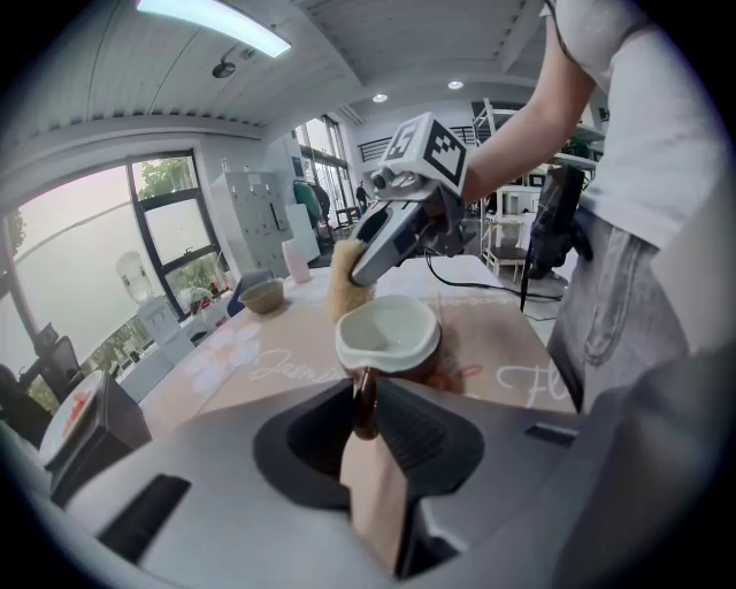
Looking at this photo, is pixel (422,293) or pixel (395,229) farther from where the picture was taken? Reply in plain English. Between pixel (422,293) and pixel (395,229), the greater distance from the camera belongs to pixel (422,293).
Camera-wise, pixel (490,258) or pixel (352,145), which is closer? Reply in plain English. Of pixel (490,258) and pixel (352,145), the one in front from the camera's view is pixel (490,258).
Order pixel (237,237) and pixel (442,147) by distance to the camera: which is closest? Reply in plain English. Between pixel (237,237) and pixel (442,147), the lens is nearest to pixel (442,147).
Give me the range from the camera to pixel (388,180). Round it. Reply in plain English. Along the camera's viewing axis, pixel (388,180) is 7 in out.
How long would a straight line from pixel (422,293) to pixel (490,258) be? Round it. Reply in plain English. The distance separating pixel (422,293) and pixel (490,258) is roughly 63 in.
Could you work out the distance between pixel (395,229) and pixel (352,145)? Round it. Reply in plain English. The direct distance between pixel (395,229) and pixel (352,145) works out to 225 in.
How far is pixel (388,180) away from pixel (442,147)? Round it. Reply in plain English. From pixel (388,180) to pixel (442,147) it is 3 in.
